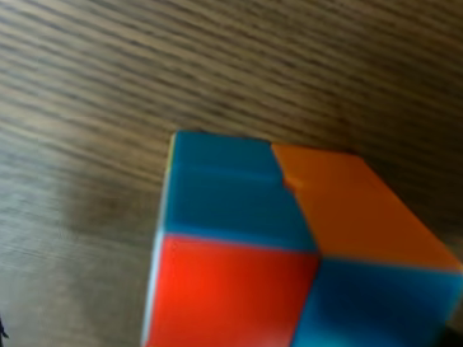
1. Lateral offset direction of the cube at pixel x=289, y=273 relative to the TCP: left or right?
right
